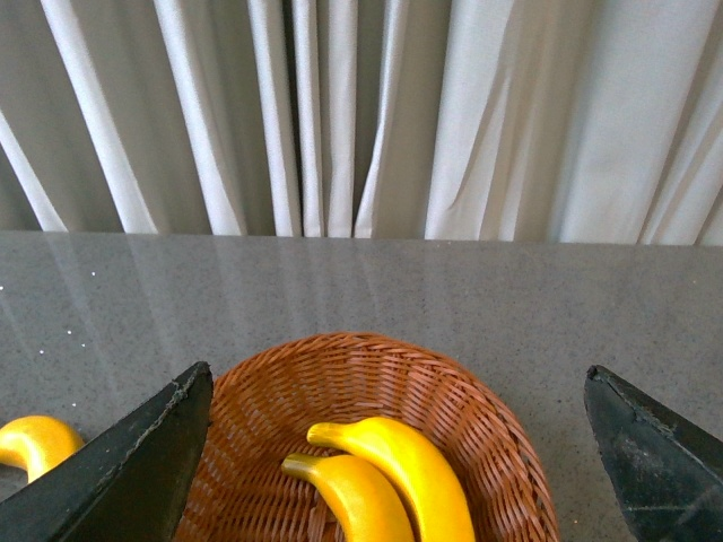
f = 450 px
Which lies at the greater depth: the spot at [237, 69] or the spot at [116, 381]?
The spot at [237, 69] is more distant.
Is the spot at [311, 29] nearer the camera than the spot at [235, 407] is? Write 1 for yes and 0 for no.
0
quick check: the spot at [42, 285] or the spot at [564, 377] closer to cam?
The spot at [564, 377] is nearer the lens.
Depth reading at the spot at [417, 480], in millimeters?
Approximately 269 mm.
